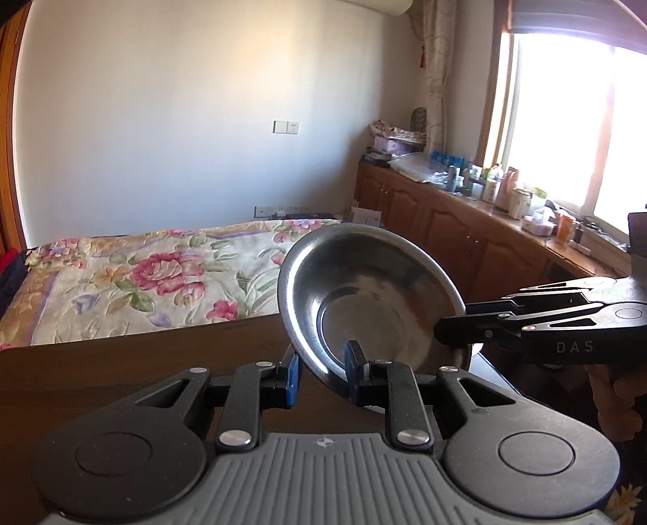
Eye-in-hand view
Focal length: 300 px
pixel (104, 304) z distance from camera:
0.71 meters
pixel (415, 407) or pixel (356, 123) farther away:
Pixel (356, 123)
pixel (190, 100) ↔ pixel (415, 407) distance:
2.00 meters
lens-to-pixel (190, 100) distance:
1.47 meters
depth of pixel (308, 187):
2.10 meters
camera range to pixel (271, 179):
1.96 meters
